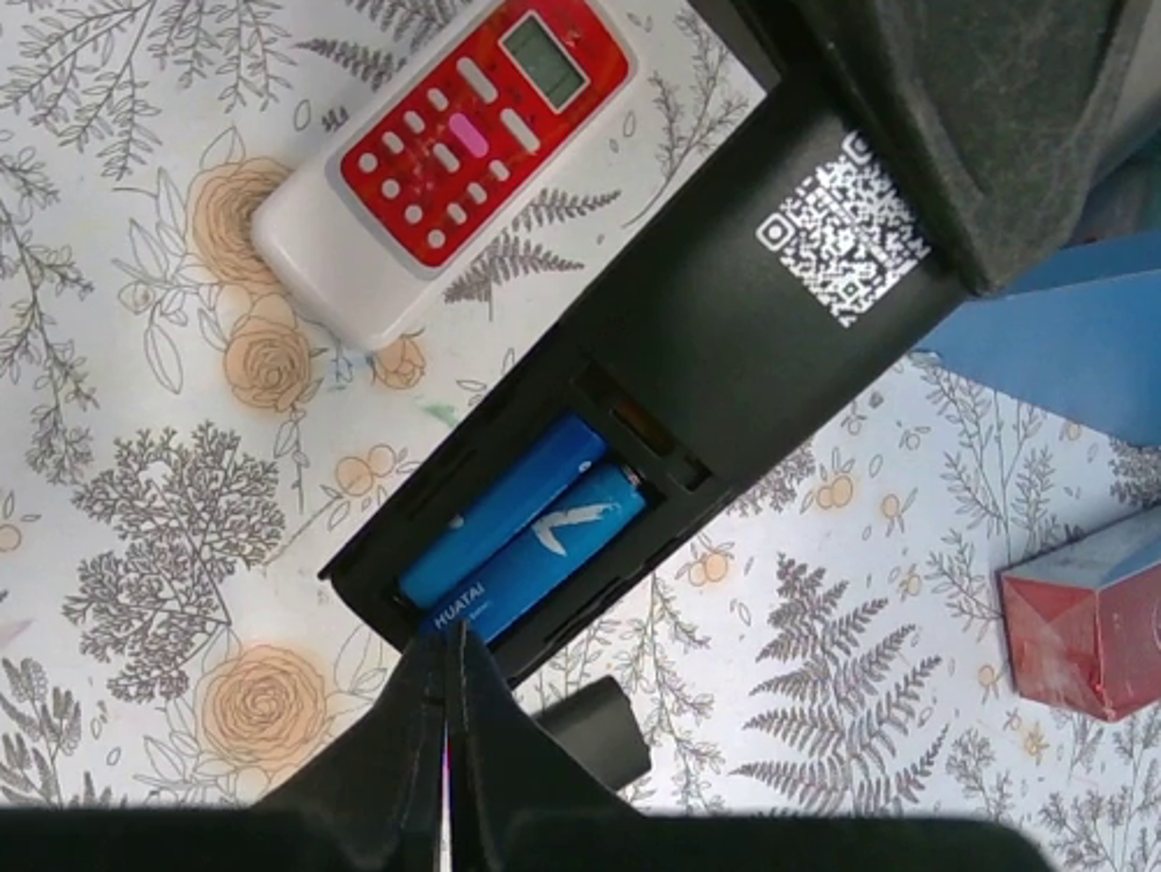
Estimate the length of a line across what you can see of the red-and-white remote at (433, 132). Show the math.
Actual size: about 5.0 cm
Opposite edges: (389, 88), (513, 213)
Size in pixels = sqrt((513 - 389)^2 + (213 - 88)^2) = 176 px
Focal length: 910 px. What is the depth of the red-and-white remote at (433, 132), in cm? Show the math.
Depth = focal length * actual size / size in pixels = 910 * 5.0 / 176 = 25.9 cm
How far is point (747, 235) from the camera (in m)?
0.117
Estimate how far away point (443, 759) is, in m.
0.096
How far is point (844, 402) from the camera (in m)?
0.126
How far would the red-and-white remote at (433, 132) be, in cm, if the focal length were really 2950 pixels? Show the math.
Depth = focal length * actual size / size in pixels = 2950 * 5.0 / 176 = 83.8 cm
